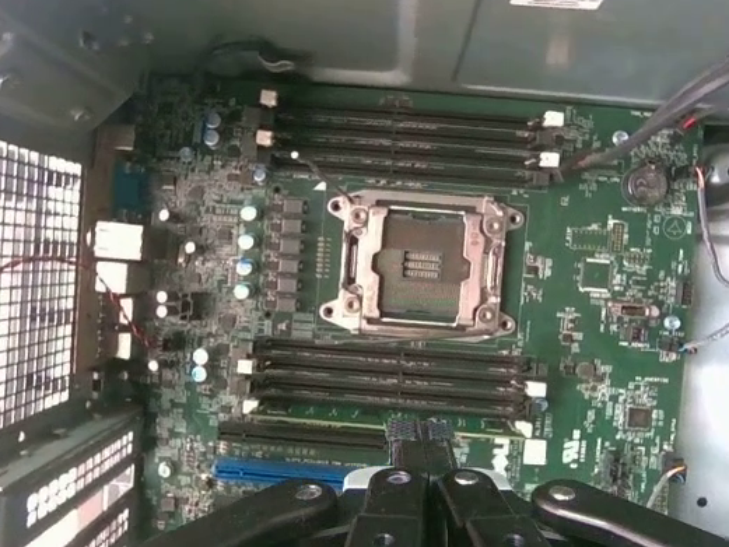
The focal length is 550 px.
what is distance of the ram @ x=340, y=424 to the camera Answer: 30.0 centimeters
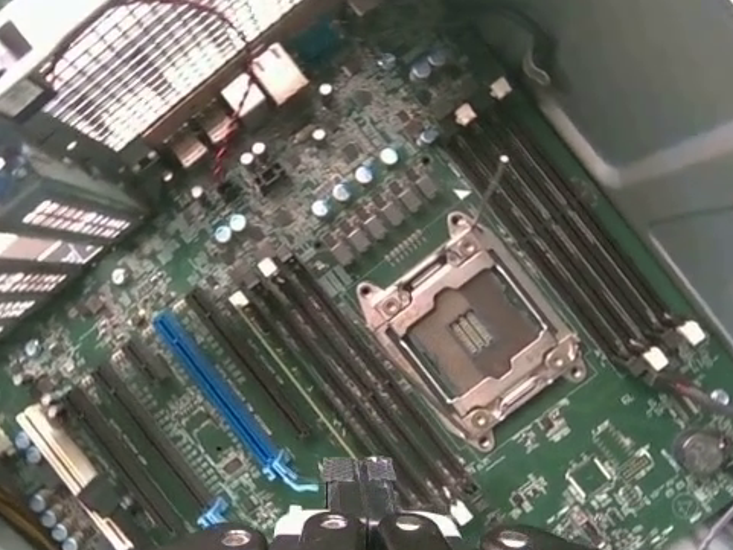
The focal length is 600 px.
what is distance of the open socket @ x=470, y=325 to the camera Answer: 30.0 centimeters
